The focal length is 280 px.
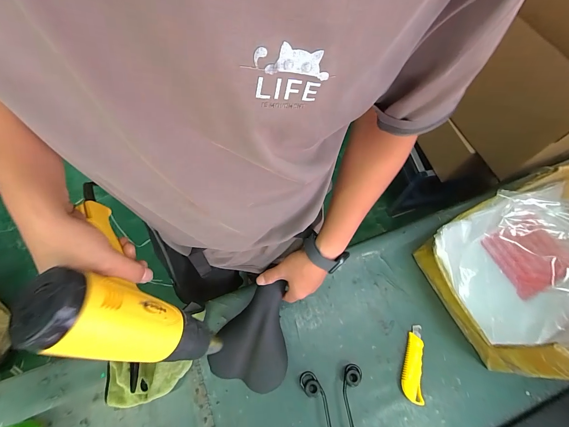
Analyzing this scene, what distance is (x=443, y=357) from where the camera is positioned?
24.14 inches

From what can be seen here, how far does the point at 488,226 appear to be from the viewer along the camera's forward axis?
0.684 m

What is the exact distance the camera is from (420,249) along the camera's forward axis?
677 millimetres

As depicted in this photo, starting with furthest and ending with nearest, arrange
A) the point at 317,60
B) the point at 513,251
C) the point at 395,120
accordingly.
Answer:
the point at 513,251
the point at 395,120
the point at 317,60

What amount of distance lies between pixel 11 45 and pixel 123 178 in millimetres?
120

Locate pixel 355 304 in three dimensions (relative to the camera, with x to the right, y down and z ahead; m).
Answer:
(0.165, 0.212, 0.655)

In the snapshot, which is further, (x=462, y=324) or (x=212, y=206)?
(x=462, y=324)

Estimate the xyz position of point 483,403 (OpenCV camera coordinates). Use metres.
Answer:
(0.413, 0.394, 0.582)

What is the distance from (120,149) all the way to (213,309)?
18.98 inches

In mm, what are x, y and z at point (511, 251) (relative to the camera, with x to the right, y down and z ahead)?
(540, 89, 668)

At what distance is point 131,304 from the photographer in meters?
0.289

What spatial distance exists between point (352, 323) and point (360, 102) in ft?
1.761

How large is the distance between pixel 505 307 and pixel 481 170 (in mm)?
861

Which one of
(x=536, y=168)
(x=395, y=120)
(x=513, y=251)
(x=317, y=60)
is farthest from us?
(x=536, y=168)

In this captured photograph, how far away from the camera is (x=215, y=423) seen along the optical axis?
553 mm

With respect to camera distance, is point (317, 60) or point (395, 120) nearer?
point (317, 60)

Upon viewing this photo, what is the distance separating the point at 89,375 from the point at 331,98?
0.704 m

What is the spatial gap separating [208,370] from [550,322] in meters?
0.738

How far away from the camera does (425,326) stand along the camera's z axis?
0.635m

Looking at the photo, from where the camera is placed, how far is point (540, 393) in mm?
593

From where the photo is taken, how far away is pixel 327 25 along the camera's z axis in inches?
6.20

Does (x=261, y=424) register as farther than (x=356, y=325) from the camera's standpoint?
No

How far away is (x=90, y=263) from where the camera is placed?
291 millimetres
